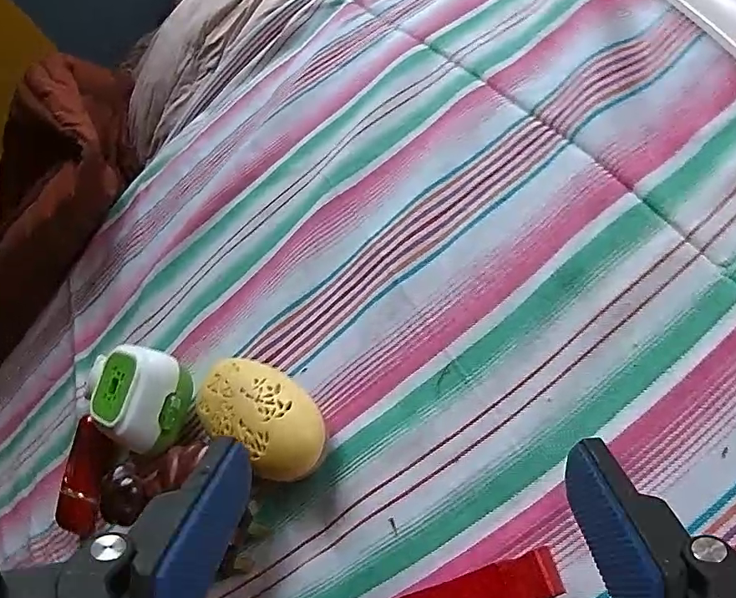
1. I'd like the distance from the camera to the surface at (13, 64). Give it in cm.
About 67.9cm
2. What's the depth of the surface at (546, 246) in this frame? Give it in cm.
About 19.4cm
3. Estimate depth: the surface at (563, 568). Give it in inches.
About 5.4in
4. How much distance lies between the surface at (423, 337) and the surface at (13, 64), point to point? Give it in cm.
About 91.4cm
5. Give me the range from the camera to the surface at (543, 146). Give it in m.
About 0.218m
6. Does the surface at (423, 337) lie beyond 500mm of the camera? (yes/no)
No
